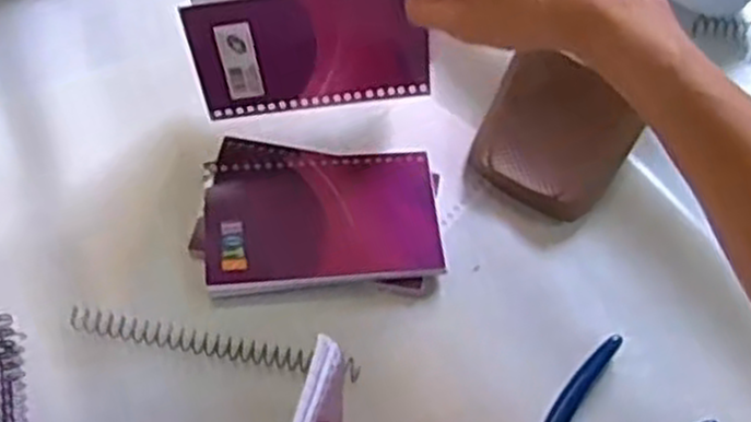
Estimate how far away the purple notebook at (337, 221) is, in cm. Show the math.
Edges: (197, 231), (438, 210)
True size ≈ 13.6 cm
Size in the image = sqrt((438 - 197)^2 + (231 - 210)^2) = 242 px
Focal length ≈ 870 px
Distance from the camera = focal length * true size / size in the image = 870 * 13.6 / 242 = 48.9 cm
